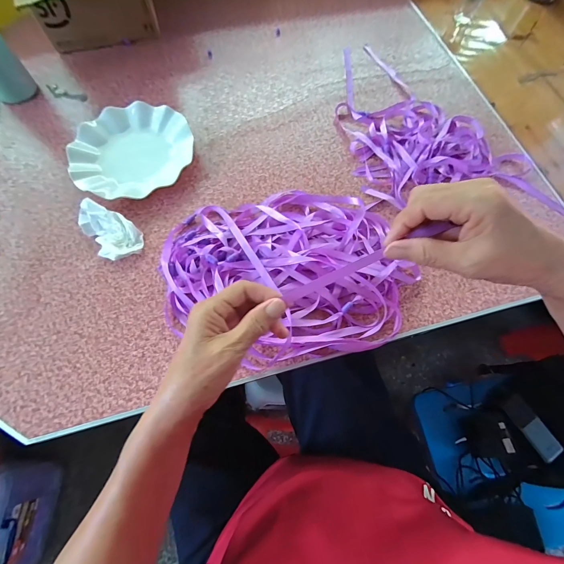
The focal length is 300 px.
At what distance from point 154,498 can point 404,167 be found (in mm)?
517

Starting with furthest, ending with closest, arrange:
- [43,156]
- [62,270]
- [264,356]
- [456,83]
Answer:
[456,83] → [43,156] → [62,270] → [264,356]

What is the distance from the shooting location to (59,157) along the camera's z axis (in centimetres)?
47.3

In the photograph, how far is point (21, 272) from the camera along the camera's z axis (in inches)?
15.79

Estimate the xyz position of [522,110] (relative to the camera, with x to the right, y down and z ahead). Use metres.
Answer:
(0.432, -0.309, 0.542)

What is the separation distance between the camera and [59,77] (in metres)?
0.542

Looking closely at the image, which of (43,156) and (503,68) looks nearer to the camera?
(43,156)

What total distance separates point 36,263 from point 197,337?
0.315 metres

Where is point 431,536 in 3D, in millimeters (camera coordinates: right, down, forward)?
(113, 192, 227)

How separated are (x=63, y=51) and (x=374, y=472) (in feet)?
2.844

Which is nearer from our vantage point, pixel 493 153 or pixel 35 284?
pixel 35 284

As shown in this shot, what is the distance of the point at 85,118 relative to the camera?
508 mm

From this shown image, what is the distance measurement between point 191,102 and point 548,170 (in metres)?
0.613

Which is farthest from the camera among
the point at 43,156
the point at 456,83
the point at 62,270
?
the point at 456,83

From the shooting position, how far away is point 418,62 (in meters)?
0.579

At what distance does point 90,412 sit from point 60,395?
0.139 ft

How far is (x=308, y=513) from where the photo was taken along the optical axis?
298mm

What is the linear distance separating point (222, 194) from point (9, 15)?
1.676 feet

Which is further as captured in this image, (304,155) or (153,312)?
(304,155)

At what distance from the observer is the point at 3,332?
1.232 feet

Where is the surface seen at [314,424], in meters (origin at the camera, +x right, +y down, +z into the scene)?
(0.049, 0.216, 0.458)

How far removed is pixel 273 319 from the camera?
0.266 metres

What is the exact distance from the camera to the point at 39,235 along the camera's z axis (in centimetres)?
42.5
